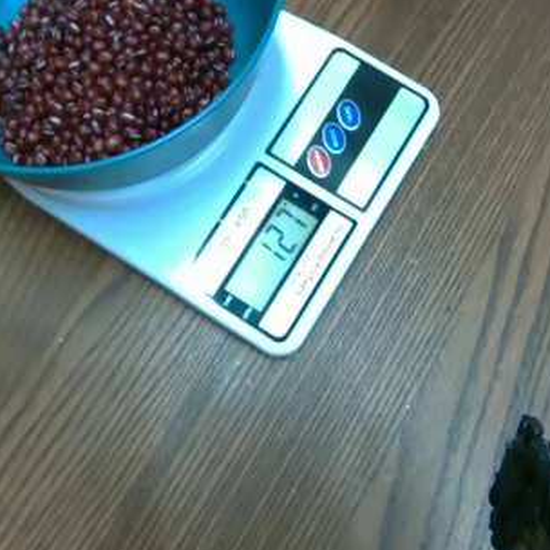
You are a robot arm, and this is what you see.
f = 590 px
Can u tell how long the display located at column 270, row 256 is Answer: 2.0 inches.
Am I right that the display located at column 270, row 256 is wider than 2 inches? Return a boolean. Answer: False
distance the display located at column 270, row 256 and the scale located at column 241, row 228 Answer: 0.7 inches.
